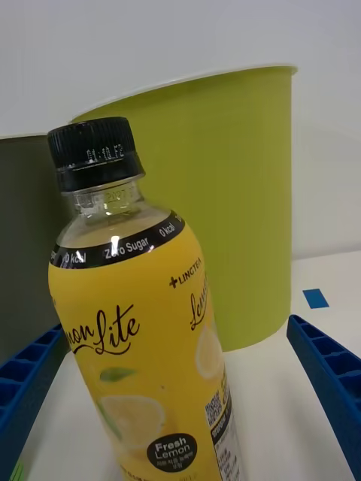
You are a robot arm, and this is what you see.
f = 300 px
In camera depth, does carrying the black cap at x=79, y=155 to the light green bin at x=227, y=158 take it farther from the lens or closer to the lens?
farther

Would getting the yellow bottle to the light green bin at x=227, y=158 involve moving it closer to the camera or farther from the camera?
farther

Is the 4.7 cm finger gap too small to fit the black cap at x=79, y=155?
no

